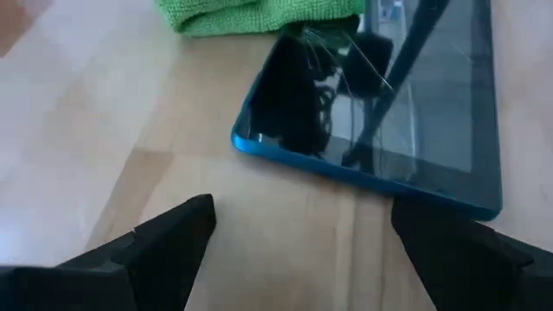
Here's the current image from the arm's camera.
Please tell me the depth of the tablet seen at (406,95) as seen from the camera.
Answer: About 12.3 centimetres.
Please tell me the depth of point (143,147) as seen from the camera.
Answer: About 11.9 centimetres.
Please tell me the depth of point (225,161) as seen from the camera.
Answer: About 11.6 centimetres.
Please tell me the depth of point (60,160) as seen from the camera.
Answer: About 11.6 centimetres.
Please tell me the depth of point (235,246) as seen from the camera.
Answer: About 10.1 centimetres.
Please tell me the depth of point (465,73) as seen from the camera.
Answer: About 12.9 centimetres.
